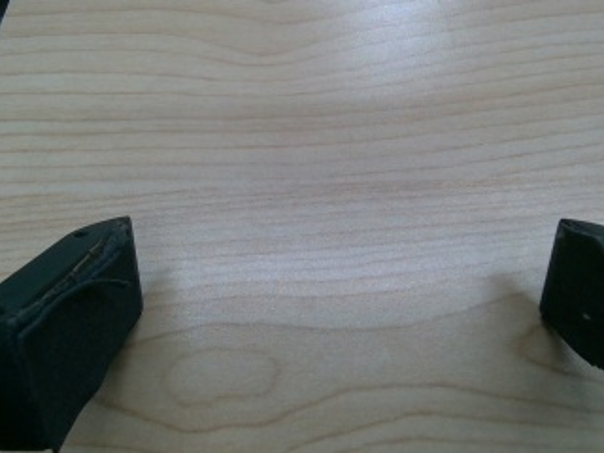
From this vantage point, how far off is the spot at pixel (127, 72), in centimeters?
About 12.6 cm from the camera.
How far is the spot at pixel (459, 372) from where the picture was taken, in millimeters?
Estimated at 90 mm.
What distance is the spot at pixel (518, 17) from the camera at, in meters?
It's 0.135 m away.
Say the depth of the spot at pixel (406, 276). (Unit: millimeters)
It's 99 mm away.
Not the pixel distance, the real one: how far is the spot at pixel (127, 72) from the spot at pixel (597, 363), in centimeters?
Roughly 13.8 cm.
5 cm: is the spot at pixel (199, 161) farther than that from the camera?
Yes.
